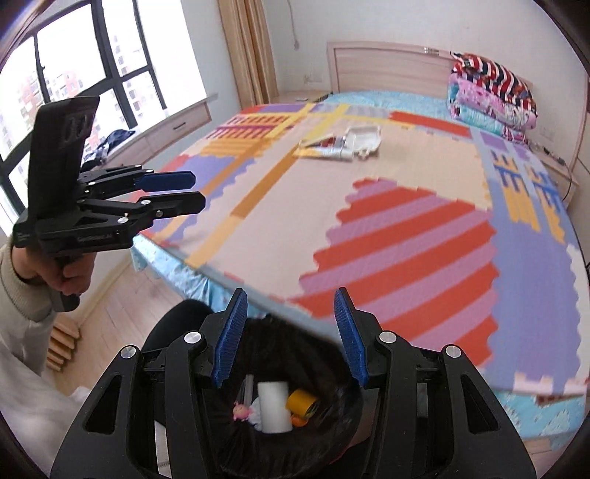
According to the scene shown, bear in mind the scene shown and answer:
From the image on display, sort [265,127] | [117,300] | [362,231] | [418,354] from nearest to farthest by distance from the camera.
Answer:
[418,354] → [362,231] → [265,127] → [117,300]

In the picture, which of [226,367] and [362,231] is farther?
[362,231]

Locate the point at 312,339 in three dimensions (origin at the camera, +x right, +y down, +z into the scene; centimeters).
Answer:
(2.1, 11.9, 25.6)

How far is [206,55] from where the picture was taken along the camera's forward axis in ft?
3.98

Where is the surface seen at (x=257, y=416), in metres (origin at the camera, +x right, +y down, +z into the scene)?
(-0.068, 0.320, 0.319)

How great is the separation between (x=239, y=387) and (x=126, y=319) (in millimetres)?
1131

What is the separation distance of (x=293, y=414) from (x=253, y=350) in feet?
0.49

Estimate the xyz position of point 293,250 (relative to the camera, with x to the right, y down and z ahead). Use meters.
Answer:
(-0.001, 0.009, 0.218)

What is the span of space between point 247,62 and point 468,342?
206.6 cm

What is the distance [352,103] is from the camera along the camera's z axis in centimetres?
136.2

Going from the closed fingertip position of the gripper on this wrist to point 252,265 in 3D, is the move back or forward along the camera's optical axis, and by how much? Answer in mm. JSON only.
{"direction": "forward", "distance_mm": 85}

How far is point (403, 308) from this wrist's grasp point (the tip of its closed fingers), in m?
0.09

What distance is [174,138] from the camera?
1349 millimetres

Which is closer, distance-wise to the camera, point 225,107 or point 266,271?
point 266,271

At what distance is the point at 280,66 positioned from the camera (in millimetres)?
1817

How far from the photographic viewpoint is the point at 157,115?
146.5 centimetres

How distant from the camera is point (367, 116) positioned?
1.325 feet

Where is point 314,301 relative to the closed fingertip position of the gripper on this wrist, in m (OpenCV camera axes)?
(0.015, 0.013, 0.049)

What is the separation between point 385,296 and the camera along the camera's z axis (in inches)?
6.68

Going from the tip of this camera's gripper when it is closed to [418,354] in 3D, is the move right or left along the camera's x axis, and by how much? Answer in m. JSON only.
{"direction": "right", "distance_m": 0.045}

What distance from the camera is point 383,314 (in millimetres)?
160

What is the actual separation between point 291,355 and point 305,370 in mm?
31

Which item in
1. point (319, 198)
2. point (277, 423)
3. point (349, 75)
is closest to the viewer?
point (319, 198)

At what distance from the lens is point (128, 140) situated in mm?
1094

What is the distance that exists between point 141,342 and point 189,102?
1.71 metres

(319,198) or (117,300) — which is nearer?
(319,198)

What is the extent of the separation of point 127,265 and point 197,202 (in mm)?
1642
